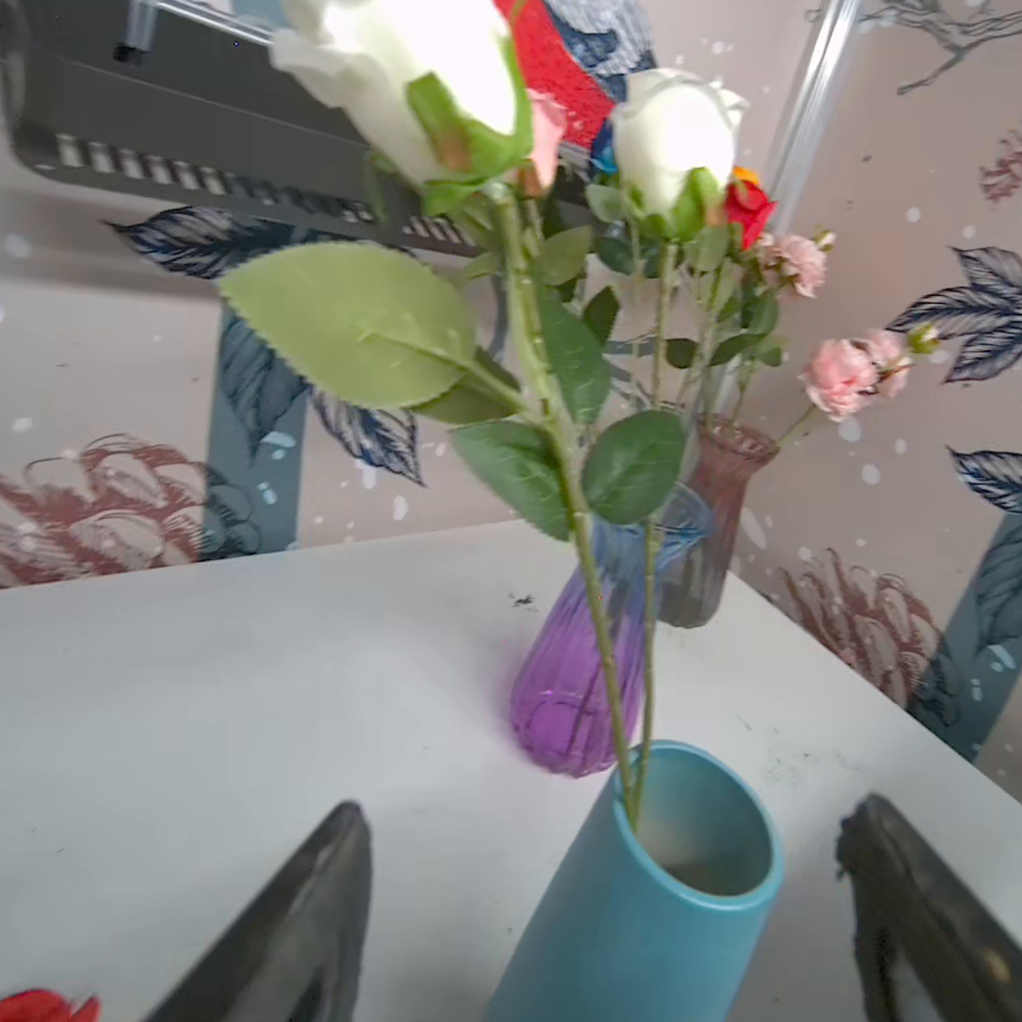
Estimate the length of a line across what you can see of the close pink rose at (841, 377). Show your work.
Physical size ≈ 6.8 cm
Edge pixels: (820, 408), (862, 348)
Apparent size = √((862 − 820)² + (408 − 348)²) = 73 px
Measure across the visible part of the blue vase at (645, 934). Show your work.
Physical size ≈ 7.9 cm
Edge pixels: (548, 888), (740, 980)
Apparent size = √((740 − 548)² + (980 − 888)²) = 213 px
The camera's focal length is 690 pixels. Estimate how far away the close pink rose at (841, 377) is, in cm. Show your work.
Depth = focal length × physical size ÷ apparent size = 690 × 6.8 ÷ 73 = 64.3 cm
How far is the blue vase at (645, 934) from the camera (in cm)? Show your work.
Depth = focal length × physical size ÷ apparent size = 690 × 7.9 ÷ 213 = 25.6 cm
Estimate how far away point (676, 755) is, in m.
0.295
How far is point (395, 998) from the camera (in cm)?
37.7
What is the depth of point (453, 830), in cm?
47.6
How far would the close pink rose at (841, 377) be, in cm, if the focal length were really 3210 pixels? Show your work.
Depth = focal length × physical size ÷ apparent size = 3210 × 6.8 ÷ 73 = 299.0 cm
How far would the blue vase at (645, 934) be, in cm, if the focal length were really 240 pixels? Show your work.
Depth = focal length × physical size ÷ apparent size = 240 × 7.9 ÷ 213 = 8.9 cm
